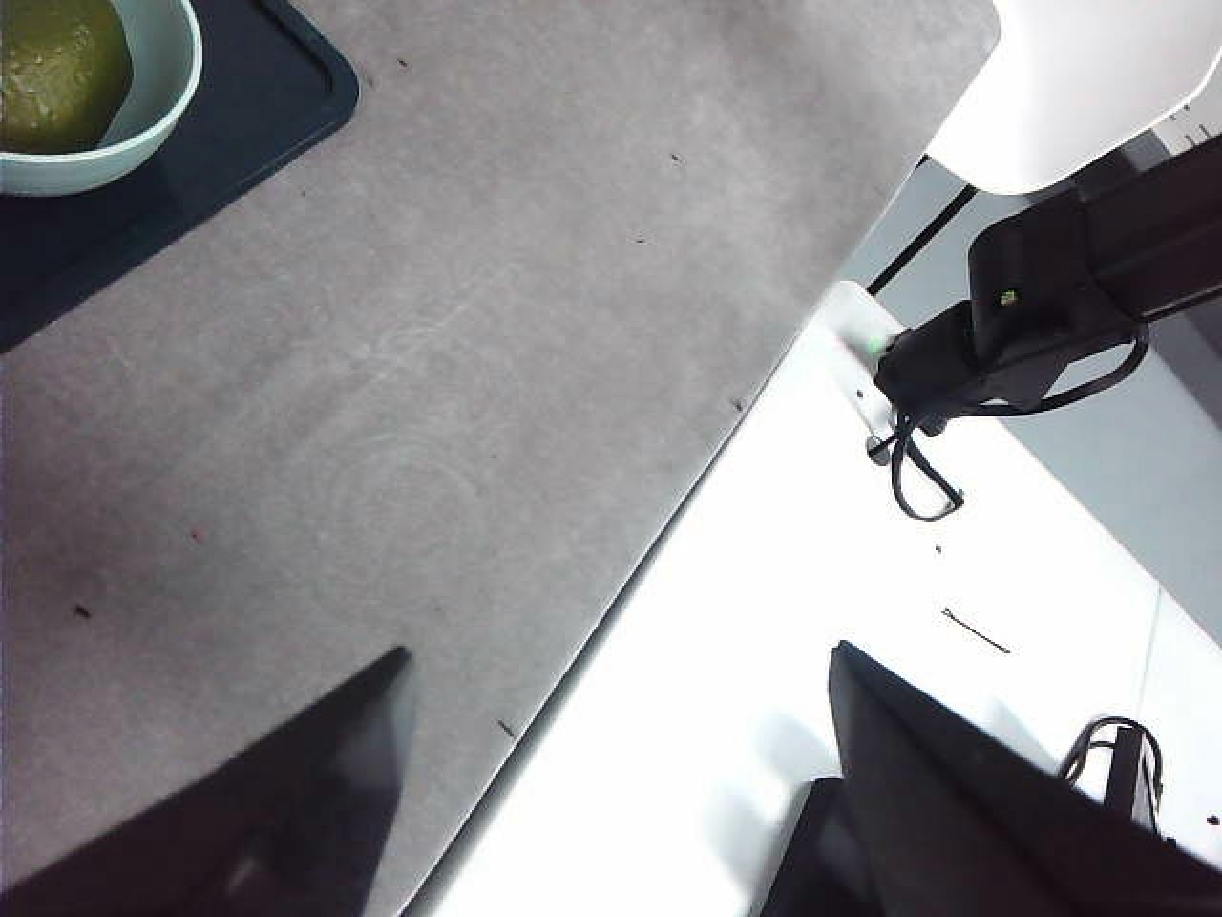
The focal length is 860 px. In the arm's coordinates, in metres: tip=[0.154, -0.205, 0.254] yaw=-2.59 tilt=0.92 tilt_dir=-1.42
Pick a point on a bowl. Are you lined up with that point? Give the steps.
Bowl: at (121, 148)
Spot straight below the gripper: (331, 808)
Error right in the picture ≈ -0.113 m
Error up in the picture ≈ 0.204 m
Picture right, in the arm's axes = (cos(yaw), sin(yaw)) = (cos(-2.59), sin(-2.59)) = (-0.852, -0.524)
Picture up, in the arm's axes = (-sin(yaw), cos(yaw)) = (0.524, -0.852)
Move = error right · picture right + error up · picture up = -0.113 · (-0.852, -0.524) + 0.204 · (0.524, -0.852) = (0.203, -0.115) m
Target = tip + move = (0.154, -0.205) + (0.203, -0.115) = (0.357, -0.320) m
Length of the move = √(0.203² + (-0.115)²) = 0.233 m
Lined up (within 0.02 m)? 0.233 ≥ 0.02, so no
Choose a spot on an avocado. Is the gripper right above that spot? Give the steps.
Avocado: at (65, 58)
Spot straight below the gripper: (331, 808)
Error right in the picture ≈ -0.137 m
Error up in the picture ≈ 0.233 m
Picture right, in the arm's axes = (cos(yaw), sin(yaw)) = (cos(-2.59), sin(-2.59)) = (-0.852, -0.524)
Picture up, in the arm's axes = (-sin(yaw), cos(yaw)) = (0.524, -0.852)
Move = error right · picture right + error up · picture up = -0.137 · (-0.852, -0.524) + 0.233 · (0.524, -0.852) = (0.239, -0.127) m
Target = tip + move = (0.154, -0.205) + (0.239, -0.127) = (0.393, -0.332) m
Length of the move = √(0.239² + (-0.127)²) = 0.271 m
Lined up (within 0.02 m)? 0.271 ≥ 0.02, so no
